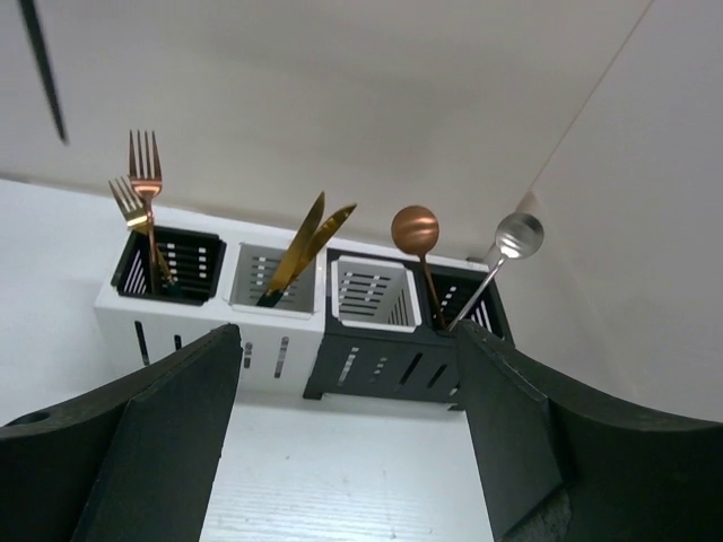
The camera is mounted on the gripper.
Query: What is the range offset of the spot at <172, 197> behind the spot at <591, 237>? Answer in a sentence.
Result: The additional distance from the camera to the spot at <172, 197>, beyond the spot at <591, 237>, is 4.5 inches.
Query: What is the range offset of the silver spoon located at <519, 237> behind the spot at <271, 514>? Answer in a sentence.
Result: The additional distance from the camera to the silver spoon located at <519, 237>, beyond the spot at <271, 514>, is 2.7 inches.
Query: What is the range offset of the spot at <190, 137> behind the copper spoon located at <415, 230>? Answer in a sentence.
Result: The additional distance from the camera to the spot at <190, 137>, beyond the copper spoon located at <415, 230>, is 3.7 inches.
Query: Is the spot at <636, 121> at a shallower depth than the spot at <621, 472>? Answer yes or no.
Result: No.
Query: Checking: how far is the spot at <584, 183> from my camera right now? Answer in a sentence.
Result: Along the camera's viewing axis, the spot at <584, 183> is 20.4 inches out.
Query: Distance, the copper spoon located at <415, 230> to the silver spoon located at <519, 237>? Answer in a sentence.
Result: The direct distance between the copper spoon located at <415, 230> and the silver spoon located at <519, 237> works out to 4.5 inches.
Query: Kindly provide the distance between the spot at <172, 197> and the spot at <584, 183>. Answer in a sentence.
Result: The spot at <584, 183> lies at a distance from the spot at <172, 197> of about 20.8 inches.
Query: How far apart, point to point, are the spot at <271, 514> and the spot at <636, 121>? Answer in a sentence.
Result: The distance of the spot at <271, 514> from the spot at <636, 121> is about 20.5 inches.
